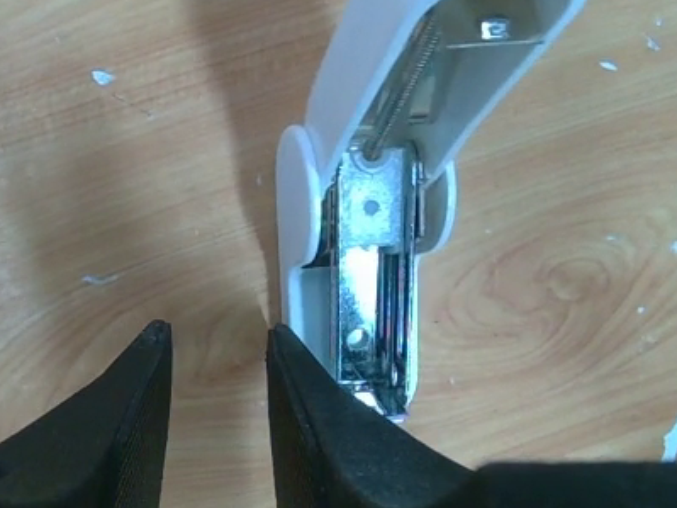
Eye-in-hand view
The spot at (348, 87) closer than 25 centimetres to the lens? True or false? true
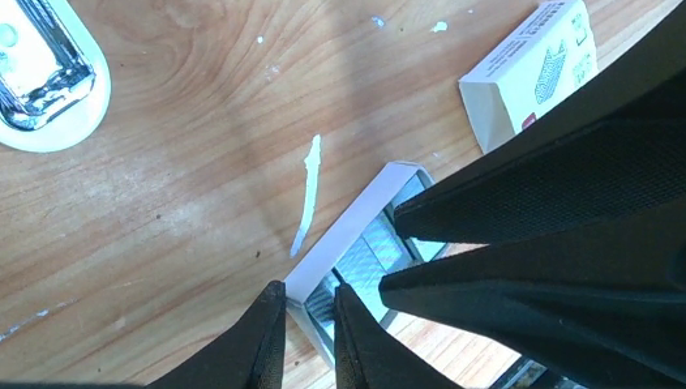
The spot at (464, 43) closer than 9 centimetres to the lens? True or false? false
